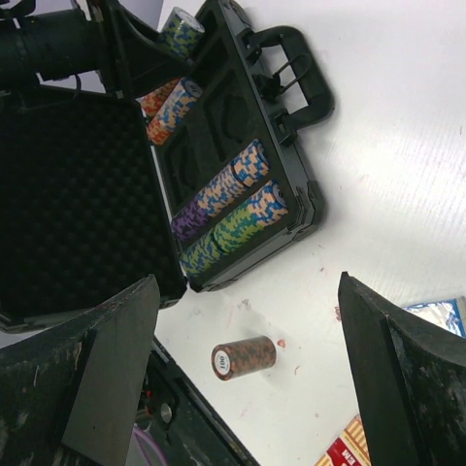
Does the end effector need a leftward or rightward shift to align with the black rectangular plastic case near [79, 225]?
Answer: Left.
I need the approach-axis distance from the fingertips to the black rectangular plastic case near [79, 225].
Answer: Approx. 23.8 centimetres.
